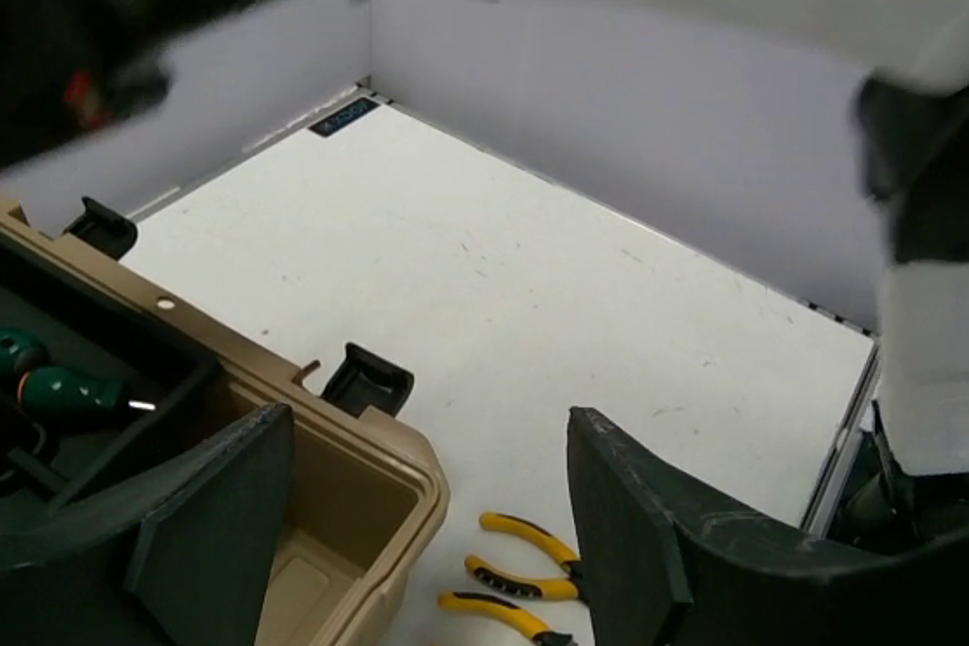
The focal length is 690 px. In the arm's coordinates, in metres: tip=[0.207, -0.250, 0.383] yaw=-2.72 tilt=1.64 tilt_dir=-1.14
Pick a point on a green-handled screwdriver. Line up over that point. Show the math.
Green-handled screwdriver: pixel (56, 394)
Where the gripper would land: below the picture
Error right in the picture ≈ -0.209 m
Error up in the picture ≈ 0.157 m
Picture right, in the arm's axes = (cos(yaw), sin(yaw)) = (cos(-2.72), sin(-2.72)) = (-0.912, -0.409)
Picture up, in the arm's axes = (-sin(yaw), cos(yaw)) = (0.409, -0.912)
Move = error right * picture right + error up * picture up = -0.209 * (-0.912, -0.409) + 0.157 * (0.409, -0.912) = (0.255, -0.058) m
New position = tip + move = (0.207, -0.250) + (0.255, -0.058) = (0.462, -0.308) m
Length of the move = sqrt(0.255^2 + (-0.058)^2) = 0.262 m
Lined up before the move (within 0.02 m)? 0.262 >= 0.02, so no
